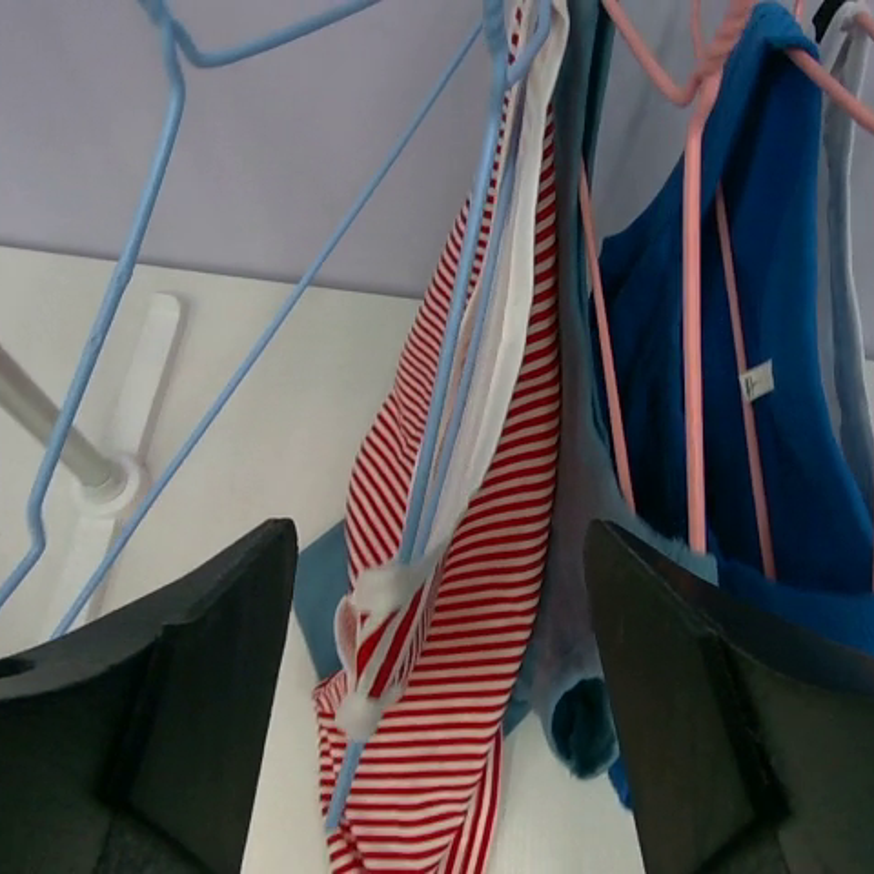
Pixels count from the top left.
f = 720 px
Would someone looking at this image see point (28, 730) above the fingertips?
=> No.
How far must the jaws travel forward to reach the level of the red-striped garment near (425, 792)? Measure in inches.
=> About 1.7 inches.
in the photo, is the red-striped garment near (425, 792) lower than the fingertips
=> Yes.
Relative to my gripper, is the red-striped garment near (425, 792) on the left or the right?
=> It's left for the red-striped garment near (425, 792).
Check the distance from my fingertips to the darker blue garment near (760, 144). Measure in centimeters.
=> It's 22.5 centimeters.
